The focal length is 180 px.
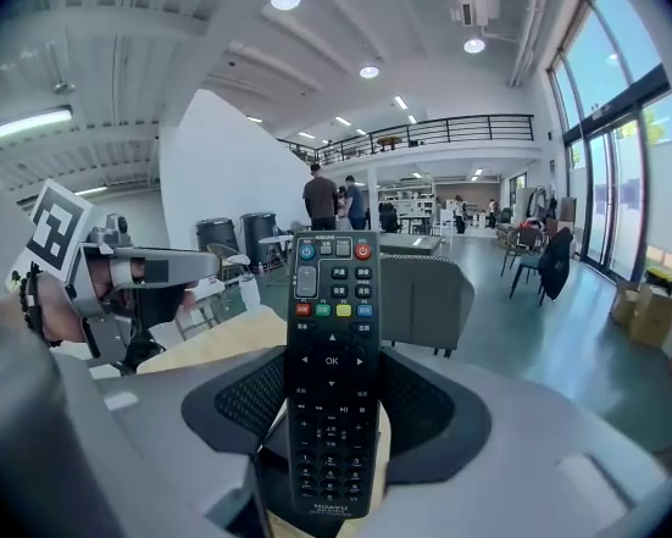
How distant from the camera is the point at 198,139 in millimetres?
2050

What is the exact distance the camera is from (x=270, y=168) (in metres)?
3.53

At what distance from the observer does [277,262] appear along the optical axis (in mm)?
3430

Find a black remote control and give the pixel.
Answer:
(332, 375)

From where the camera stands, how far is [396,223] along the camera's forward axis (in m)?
4.56

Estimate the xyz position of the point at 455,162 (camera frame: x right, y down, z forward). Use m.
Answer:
(3.460, -3.046, 4.290)

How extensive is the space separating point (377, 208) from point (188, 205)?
5.17 m

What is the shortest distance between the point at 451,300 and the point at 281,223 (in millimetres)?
3957

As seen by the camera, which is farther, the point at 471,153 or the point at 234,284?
the point at 471,153

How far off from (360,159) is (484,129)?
12.531ft

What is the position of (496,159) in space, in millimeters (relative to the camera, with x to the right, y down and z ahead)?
(4260, -2861, 3445)

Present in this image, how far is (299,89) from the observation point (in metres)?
4.79

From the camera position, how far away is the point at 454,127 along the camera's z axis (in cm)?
378.0

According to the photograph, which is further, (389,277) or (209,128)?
(209,128)

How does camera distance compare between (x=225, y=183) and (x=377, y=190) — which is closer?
(x=225, y=183)

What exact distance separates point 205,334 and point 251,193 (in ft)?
10.26

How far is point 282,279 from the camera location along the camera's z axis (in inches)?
112.04

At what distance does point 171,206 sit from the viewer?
1870mm
